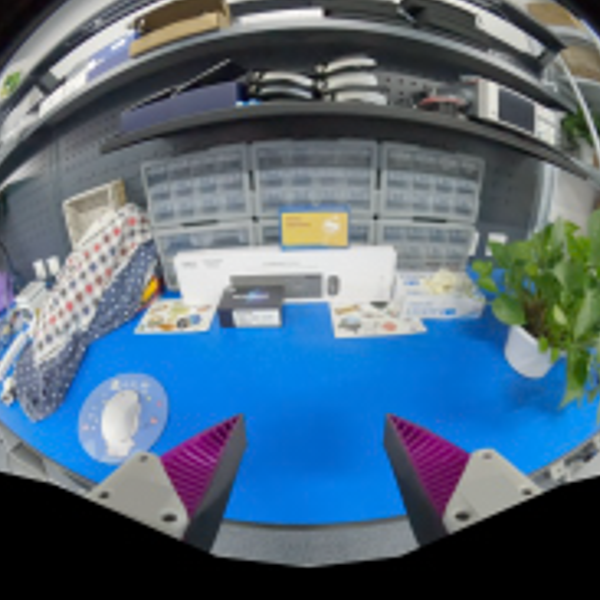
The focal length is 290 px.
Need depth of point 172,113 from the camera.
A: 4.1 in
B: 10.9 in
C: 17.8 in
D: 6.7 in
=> C
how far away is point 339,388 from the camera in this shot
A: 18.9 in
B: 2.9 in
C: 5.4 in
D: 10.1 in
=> A
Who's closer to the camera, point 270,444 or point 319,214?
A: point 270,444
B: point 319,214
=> A
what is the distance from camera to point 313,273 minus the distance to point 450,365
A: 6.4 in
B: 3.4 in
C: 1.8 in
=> A
